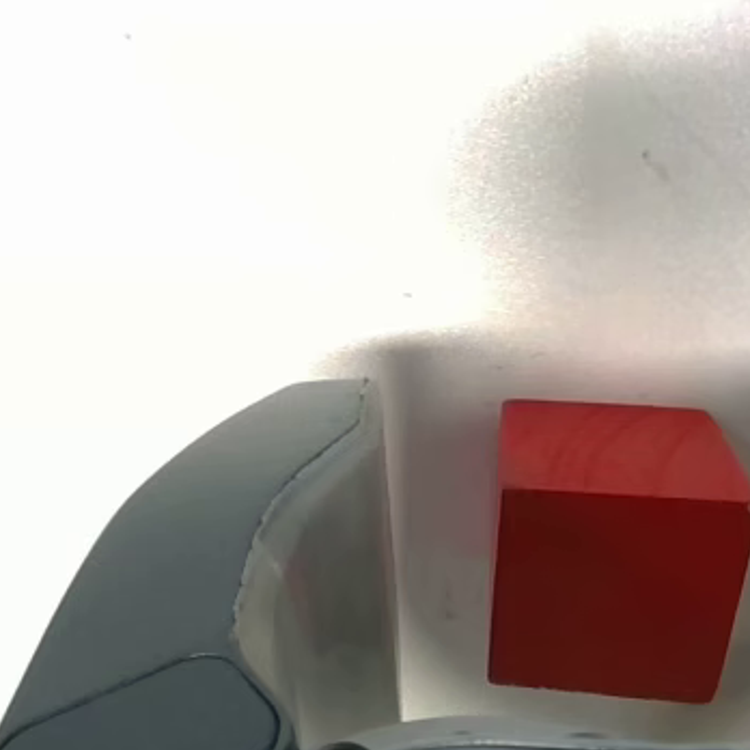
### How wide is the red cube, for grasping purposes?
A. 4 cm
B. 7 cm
A

